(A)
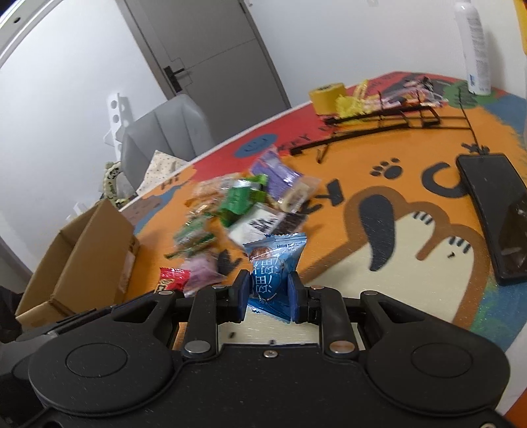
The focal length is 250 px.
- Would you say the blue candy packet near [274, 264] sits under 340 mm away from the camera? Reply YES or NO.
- YES
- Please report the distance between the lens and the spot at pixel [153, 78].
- The depth is 1500 mm.
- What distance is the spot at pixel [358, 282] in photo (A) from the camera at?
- Maybe 182 mm.
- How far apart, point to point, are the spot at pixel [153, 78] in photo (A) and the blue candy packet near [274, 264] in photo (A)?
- I'd say 1948 mm.
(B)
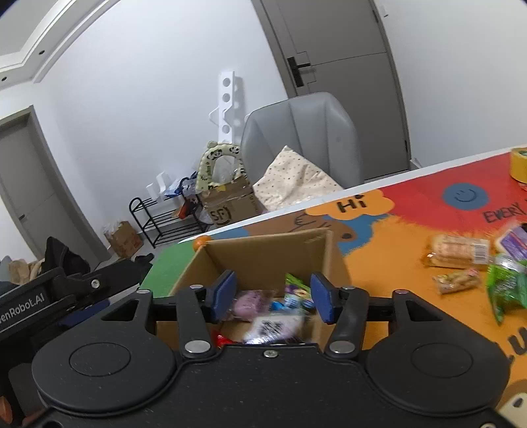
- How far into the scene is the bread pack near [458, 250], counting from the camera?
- Somewhere near 231 mm.
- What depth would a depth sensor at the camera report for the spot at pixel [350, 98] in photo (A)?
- It's 383 mm away.
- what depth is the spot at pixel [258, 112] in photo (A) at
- It's roughly 1902 mm from the lens.
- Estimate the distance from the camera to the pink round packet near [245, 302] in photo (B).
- It's about 276 mm away.
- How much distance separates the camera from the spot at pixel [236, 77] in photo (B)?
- Roughly 1567 mm.
